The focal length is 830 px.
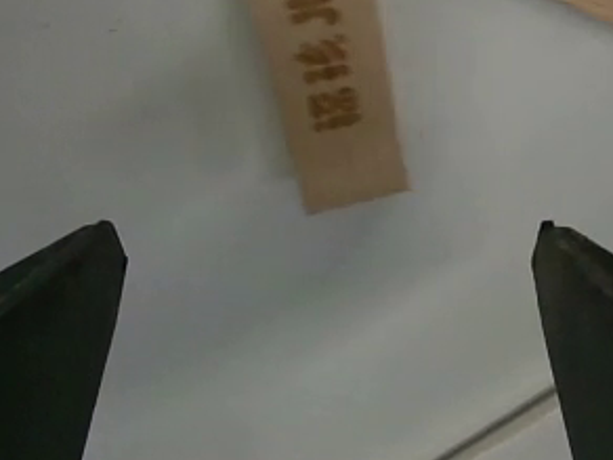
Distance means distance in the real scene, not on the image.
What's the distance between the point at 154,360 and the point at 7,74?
around 91 mm

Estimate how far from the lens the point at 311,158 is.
around 178 mm

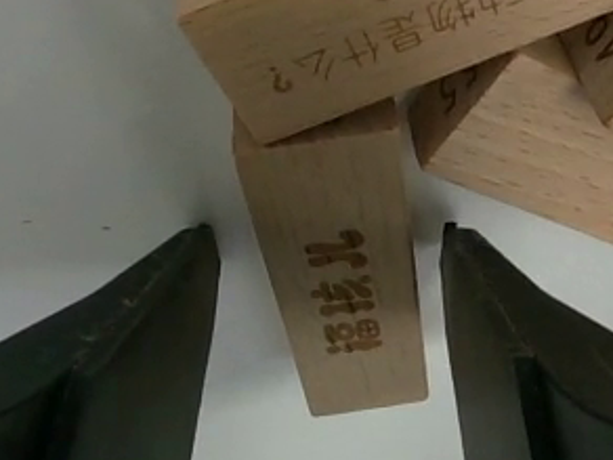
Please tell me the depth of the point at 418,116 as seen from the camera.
around 127 mm

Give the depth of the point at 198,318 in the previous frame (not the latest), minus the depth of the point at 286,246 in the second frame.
88 mm

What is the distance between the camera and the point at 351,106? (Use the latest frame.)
around 113 mm

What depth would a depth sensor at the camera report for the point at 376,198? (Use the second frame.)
around 126 mm

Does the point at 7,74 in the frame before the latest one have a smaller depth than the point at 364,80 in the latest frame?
no

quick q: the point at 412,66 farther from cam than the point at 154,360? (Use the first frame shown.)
no

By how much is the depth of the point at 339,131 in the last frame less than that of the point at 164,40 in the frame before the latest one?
52 mm

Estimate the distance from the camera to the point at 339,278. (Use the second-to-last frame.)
around 220 mm

